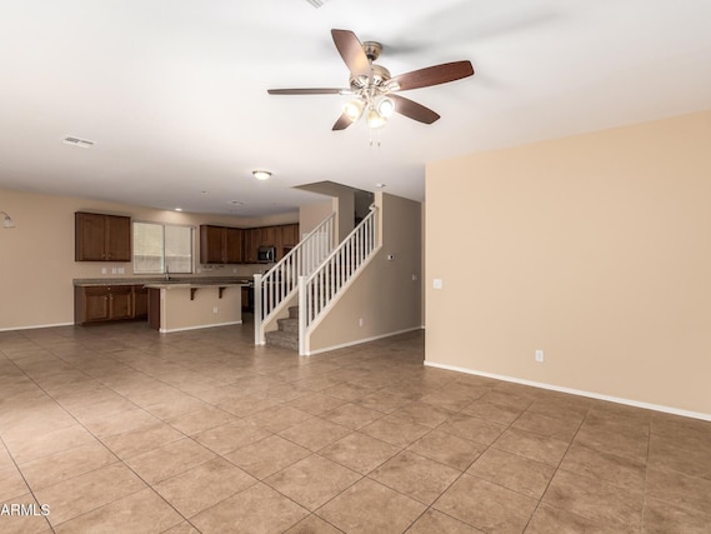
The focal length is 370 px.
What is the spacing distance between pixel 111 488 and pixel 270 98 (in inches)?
114

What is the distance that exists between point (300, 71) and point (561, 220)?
2.95 meters

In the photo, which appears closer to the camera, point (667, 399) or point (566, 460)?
point (566, 460)

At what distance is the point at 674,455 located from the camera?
251 centimetres

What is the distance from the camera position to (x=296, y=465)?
239 cm

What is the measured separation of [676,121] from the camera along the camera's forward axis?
320cm

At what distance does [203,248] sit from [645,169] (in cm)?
936

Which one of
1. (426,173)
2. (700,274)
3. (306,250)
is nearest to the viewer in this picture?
(700,274)

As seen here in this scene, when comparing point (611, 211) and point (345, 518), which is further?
point (611, 211)

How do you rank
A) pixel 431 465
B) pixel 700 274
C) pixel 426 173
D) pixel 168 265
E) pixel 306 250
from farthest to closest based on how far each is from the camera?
1. pixel 168 265
2. pixel 306 250
3. pixel 426 173
4. pixel 700 274
5. pixel 431 465

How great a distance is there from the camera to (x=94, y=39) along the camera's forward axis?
2.27m

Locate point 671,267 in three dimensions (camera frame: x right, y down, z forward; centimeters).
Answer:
(283, 0, 323)

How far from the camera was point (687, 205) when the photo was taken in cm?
316

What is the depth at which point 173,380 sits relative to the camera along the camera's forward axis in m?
4.16

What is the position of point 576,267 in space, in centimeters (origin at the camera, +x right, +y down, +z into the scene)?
(227, 0, 371)

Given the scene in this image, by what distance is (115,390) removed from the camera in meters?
3.82

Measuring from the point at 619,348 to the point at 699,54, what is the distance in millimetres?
2463

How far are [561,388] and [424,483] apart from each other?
2.35m

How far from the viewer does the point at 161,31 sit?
2.18 meters

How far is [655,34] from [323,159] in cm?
339

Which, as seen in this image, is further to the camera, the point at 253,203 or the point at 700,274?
the point at 253,203

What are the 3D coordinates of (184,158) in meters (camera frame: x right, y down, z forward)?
(-2.20, -1.40, 4.73)

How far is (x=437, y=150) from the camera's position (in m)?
4.29
